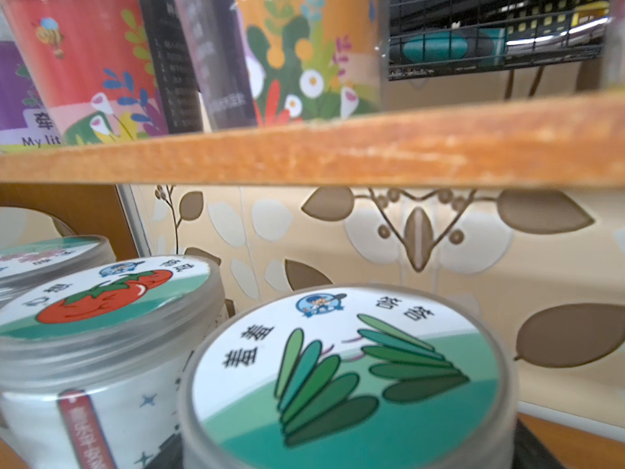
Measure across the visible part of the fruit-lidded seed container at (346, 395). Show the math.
Physical size ≈ 7.3 cm
Opposite edges: (178, 412), (515, 412)
Size in pixels = 515 − 178 = 337 px
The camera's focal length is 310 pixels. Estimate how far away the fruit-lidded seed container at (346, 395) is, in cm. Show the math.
Depth = focal length × physical size ÷ size in pixels = 310 × 7.3 ÷ 337 = 6.7 cm
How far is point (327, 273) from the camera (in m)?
0.459
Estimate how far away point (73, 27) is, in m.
0.103
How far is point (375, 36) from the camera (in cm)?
8.0
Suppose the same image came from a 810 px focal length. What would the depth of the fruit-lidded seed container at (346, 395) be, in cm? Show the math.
Depth = focal length × physical size ÷ size in pixels = 810 × 7.3 ÷ 337 = 17.5 cm
